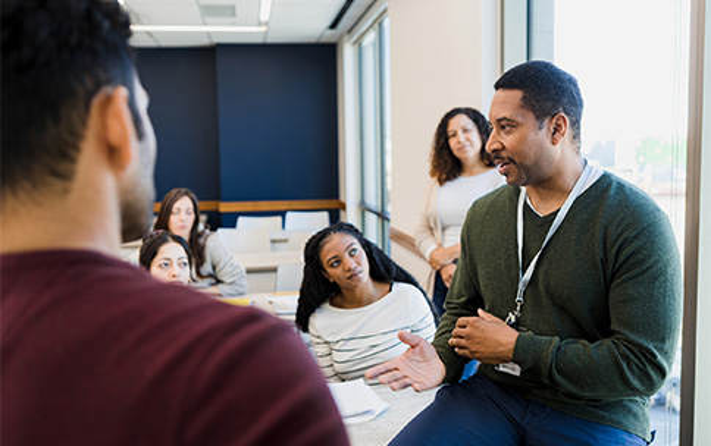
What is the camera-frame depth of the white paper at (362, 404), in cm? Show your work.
Edge pixels: (352, 380), (370, 420)
Real size parallel to the image plane ≈ 14.3 cm
Size in pixels = √((370 - 352)² + (420 - 380)²) = 44 px
Focal length ≈ 640 px
Distance = focal length · real size / size in pixels = 640 · 14.3 / 44 = 208.0 cm
